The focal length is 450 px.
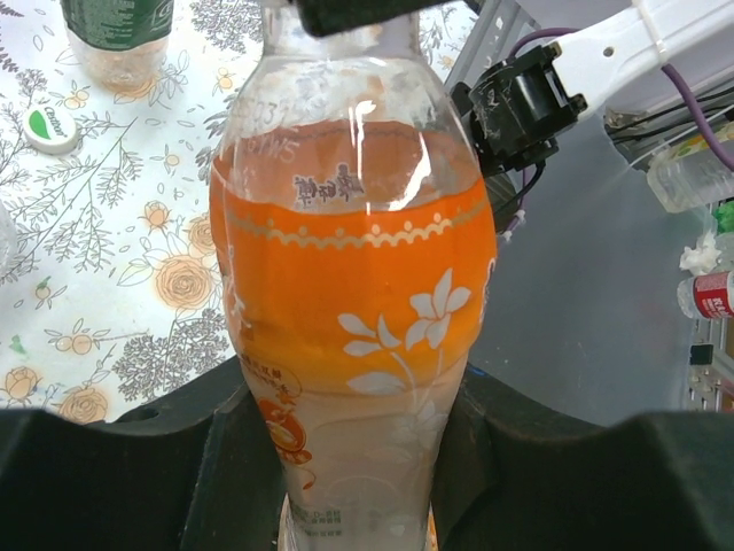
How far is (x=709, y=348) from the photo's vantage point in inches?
24.41

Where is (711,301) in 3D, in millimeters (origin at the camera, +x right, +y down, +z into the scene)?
(476, 29, 597)

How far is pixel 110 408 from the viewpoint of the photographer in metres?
0.29

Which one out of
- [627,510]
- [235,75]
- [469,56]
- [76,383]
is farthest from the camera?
[469,56]

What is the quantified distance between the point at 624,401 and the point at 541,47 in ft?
1.39

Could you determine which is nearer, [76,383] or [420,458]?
[420,458]

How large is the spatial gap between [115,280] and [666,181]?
72.6cm

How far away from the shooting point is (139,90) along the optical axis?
13.74 inches

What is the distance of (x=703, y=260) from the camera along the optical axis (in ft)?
2.20

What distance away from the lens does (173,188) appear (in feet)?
1.13

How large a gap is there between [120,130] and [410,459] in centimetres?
34.2

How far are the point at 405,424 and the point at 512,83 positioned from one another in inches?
13.84

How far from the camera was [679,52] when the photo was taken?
32.2 centimetres

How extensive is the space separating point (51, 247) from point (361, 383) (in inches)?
12.09

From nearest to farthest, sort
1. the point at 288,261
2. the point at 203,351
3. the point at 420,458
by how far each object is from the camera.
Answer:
the point at 288,261 → the point at 420,458 → the point at 203,351

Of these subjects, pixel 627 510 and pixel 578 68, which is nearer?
pixel 627 510

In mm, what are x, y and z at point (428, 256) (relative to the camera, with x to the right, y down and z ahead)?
(11, -4, 69)

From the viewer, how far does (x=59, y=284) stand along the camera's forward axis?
296 millimetres

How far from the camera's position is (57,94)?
321mm

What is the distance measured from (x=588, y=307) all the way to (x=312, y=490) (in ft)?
1.76

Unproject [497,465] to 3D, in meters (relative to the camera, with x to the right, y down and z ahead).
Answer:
(0.021, 0.028, 0.066)

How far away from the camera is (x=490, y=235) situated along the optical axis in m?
0.08

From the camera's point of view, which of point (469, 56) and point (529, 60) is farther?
point (469, 56)
